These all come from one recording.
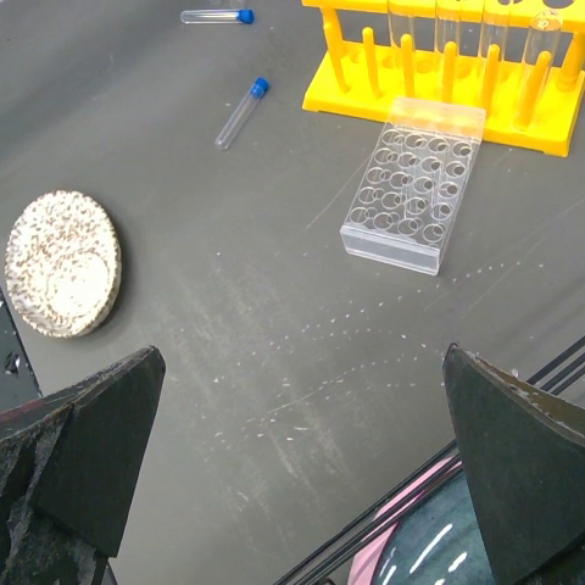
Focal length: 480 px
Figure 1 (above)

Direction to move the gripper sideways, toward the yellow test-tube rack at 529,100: right.
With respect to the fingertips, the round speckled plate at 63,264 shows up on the left side of the frame.
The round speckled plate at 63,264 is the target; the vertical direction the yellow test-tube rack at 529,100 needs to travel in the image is down.
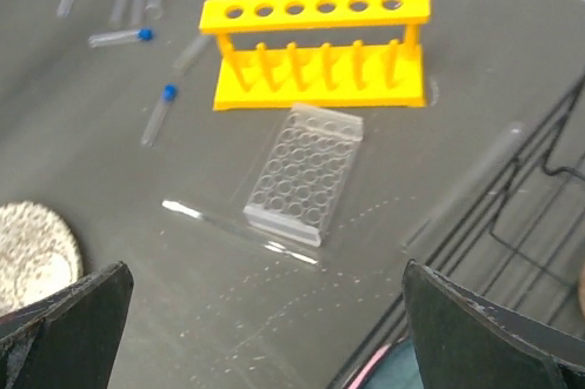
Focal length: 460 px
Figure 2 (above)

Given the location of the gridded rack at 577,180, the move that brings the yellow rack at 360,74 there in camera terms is 199 millimeters to the right, 114 millimeters down and 45 millimeters back.
